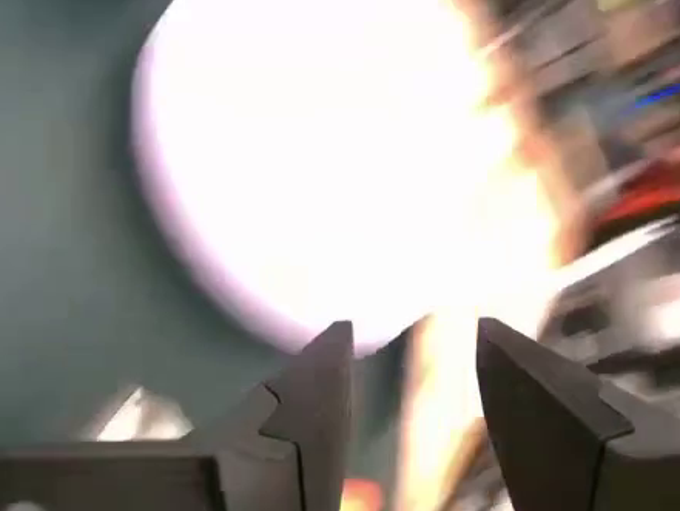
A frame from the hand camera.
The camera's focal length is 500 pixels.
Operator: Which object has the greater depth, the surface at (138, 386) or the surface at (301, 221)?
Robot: The surface at (301, 221)
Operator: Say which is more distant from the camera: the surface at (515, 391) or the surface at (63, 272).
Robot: The surface at (63, 272)
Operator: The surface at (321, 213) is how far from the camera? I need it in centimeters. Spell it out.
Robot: Thirty-one centimetres
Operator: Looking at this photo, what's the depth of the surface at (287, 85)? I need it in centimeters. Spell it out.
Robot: Thirty-one centimetres
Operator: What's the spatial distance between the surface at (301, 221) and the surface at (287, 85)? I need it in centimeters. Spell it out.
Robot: Nine centimetres
